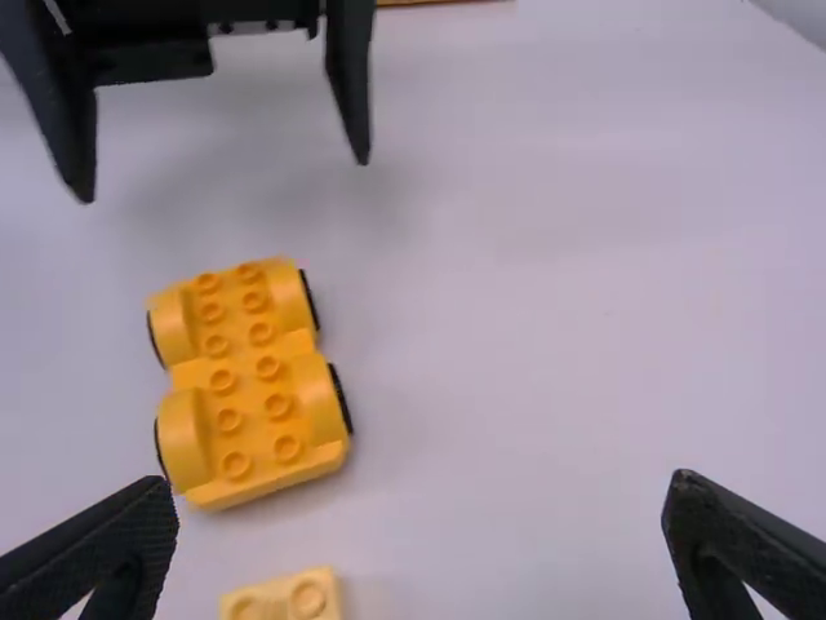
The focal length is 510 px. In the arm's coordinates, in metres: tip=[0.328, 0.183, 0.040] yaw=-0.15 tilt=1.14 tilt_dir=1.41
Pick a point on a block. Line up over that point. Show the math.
Block: at (283, 597)
Spot straight below the gripper: (412, 588)
Gap right in the picture: about -0.035 m
Gap up in the picture: about -0.006 m
Picture right, in the arm's axes = (cos(yaw), sin(yaw)) = (cos(-0.15), sin(-0.15)) = (0.989, -0.149)
Picture up, in the arm's axes = (-sin(yaw), cos(yaw)) = (0.149, 0.989)
Move = gap right * picture right + gap up * picture up = -0.035 * (0.989, -0.149) + (-0.006) * (0.149, 0.989) = (-0.036, -0.001) m
Target = tip + move = (0.328, 0.183) + (-0.036, -0.001) = (0.292, 0.182) m
Length of the move = sqrt((-0.036)^2 + (-0.001)^2) = 0.036 m
Already lined up (within 0.02 m)? 0.036 >= 0.02, so no
